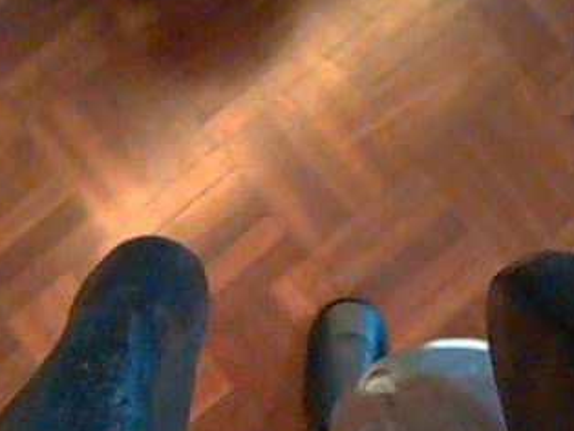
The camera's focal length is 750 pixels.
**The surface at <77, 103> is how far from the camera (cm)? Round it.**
68 cm.

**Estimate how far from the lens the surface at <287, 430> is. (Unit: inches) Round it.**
25 in.

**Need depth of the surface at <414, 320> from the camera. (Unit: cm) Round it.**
65 cm.

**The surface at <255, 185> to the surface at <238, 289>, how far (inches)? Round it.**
4 in.

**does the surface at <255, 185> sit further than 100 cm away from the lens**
No.

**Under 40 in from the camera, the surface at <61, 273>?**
Yes.

